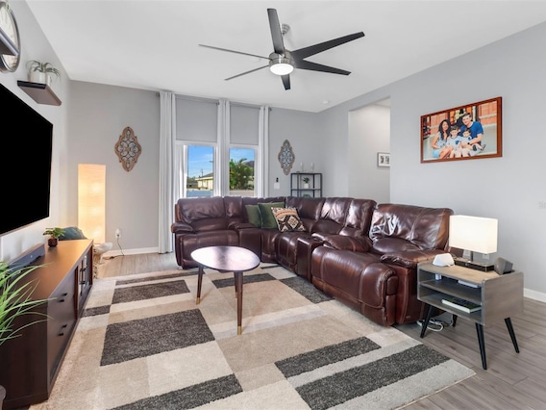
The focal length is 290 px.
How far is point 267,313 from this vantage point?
265 centimetres

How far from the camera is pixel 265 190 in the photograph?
6.09 metres

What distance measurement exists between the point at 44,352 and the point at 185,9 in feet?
9.60

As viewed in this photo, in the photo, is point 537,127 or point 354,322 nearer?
point 354,322

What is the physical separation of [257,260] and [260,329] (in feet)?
1.95

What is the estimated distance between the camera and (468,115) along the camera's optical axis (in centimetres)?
368

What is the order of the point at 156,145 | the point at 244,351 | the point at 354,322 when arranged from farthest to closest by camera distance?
the point at 156,145
the point at 354,322
the point at 244,351

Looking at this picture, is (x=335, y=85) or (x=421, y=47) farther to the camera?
(x=335, y=85)

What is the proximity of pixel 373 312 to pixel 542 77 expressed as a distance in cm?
302

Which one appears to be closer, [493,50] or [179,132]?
[493,50]

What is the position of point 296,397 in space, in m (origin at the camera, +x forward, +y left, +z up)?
(1.60, -0.13, -1.07)

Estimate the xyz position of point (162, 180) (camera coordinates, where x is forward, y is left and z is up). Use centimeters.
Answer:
(516, 199, 44)

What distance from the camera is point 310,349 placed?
6.85ft

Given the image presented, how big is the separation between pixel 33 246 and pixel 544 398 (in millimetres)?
3969

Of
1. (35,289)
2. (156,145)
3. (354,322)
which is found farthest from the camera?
(156,145)

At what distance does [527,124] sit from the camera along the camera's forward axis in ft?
10.4

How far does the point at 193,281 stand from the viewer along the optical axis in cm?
350

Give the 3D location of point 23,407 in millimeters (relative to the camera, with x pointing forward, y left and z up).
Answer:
(1468, 1299, -1053)

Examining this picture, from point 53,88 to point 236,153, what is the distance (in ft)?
10.4

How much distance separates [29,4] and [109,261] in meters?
3.32

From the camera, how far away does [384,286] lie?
2.34 metres

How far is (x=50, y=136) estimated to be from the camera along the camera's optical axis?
8.98 ft

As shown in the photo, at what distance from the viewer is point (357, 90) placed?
5.19 metres
